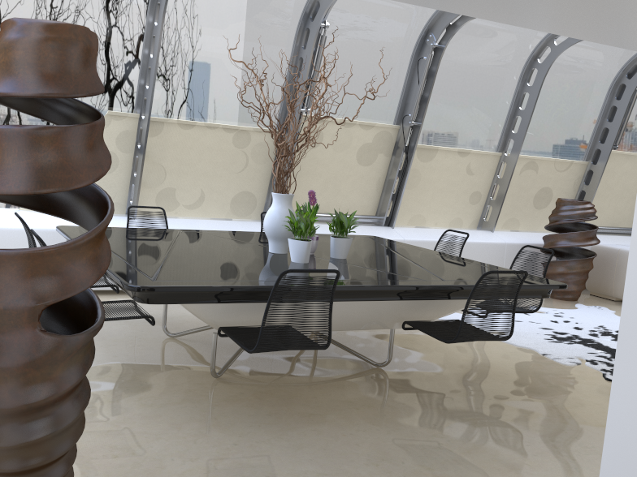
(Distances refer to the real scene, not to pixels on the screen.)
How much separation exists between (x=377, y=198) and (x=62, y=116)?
6217mm

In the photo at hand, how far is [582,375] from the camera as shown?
557 cm

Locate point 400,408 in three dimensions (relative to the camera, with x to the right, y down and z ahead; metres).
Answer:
(0.49, 1.03, 4.40)

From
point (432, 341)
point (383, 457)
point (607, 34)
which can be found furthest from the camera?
point (607, 34)

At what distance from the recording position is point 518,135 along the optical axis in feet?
29.3

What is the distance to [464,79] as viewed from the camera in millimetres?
8484

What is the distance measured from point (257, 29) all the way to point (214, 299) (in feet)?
13.5

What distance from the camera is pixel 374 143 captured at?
823cm

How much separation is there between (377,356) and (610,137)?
18.9 feet

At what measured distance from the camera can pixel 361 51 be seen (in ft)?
25.4

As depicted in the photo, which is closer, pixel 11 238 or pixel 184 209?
pixel 11 238

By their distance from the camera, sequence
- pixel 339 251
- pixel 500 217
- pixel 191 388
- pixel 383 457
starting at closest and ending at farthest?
pixel 383 457, pixel 191 388, pixel 339 251, pixel 500 217

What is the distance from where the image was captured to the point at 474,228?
9.47 m

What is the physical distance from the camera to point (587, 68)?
9.17 metres

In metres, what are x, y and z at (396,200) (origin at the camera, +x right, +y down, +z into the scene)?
(0.91, -0.44, 8.46)

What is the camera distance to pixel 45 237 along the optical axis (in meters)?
6.45

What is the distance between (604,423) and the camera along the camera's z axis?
4506mm

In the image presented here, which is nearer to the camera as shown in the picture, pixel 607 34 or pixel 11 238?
pixel 11 238

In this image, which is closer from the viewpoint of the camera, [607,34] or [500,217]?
[607,34]

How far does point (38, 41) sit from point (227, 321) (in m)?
2.40

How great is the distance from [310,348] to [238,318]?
2.19 feet

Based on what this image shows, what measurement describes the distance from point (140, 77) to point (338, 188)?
2610 mm

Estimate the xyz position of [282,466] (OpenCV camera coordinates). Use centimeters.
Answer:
(-17, 108, 342)
